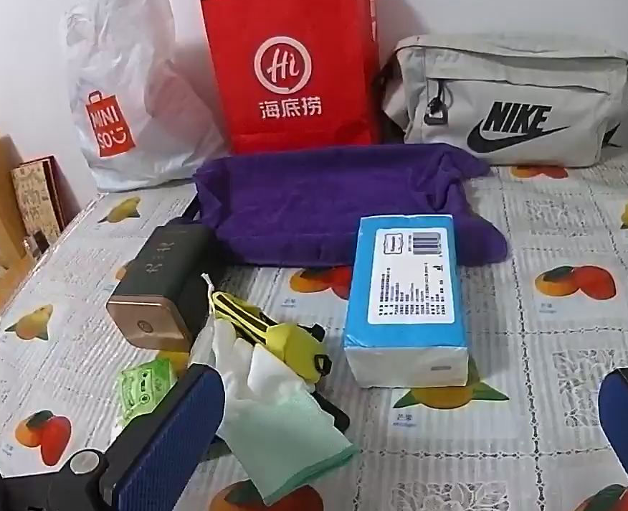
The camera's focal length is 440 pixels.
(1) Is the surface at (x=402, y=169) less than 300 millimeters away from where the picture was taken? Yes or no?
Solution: No
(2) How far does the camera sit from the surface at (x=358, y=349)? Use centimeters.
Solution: About 31.0 centimeters
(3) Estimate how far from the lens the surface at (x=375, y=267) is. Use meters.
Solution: About 0.365 meters
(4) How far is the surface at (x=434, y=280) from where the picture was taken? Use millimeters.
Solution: About 341 millimeters
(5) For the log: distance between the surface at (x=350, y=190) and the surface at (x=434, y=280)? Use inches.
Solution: About 10.3 inches
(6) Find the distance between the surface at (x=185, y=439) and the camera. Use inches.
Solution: About 3.6 inches
